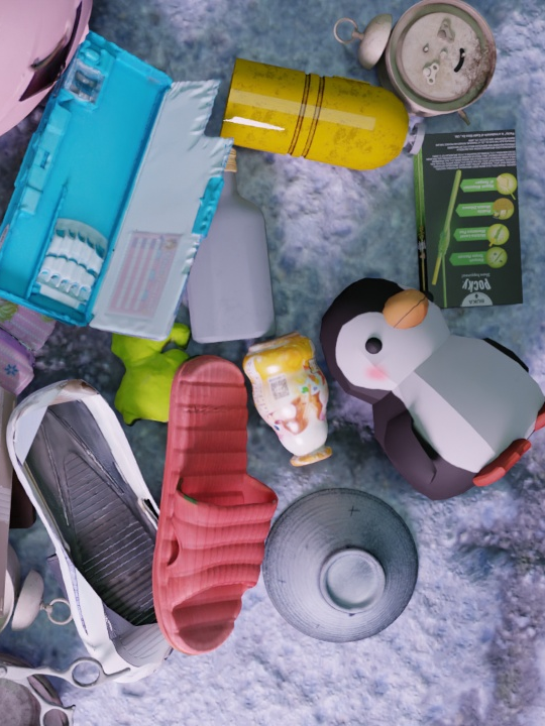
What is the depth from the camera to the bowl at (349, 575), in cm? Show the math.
Opposite edges: (262, 565), (418, 565)
True size across the line of sight ≈ 13.3 cm
Apparent size = 418 - 262 = 156 px
Focal length ≈ 930 px
Depth = focal length × true size / apparent size = 930 × 13.3 / 156 = 79.3 cm
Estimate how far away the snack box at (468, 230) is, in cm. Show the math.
Opposite edges: (464, 132), (471, 307)
True size across the line of sight ≈ 15.1 cm
Apparent size = √((471 - 464)² + (307 - 132)²) = 175 px
Depth = focal length × true size / apparent size = 930 × 15.1 / 175 = 80.2 cm
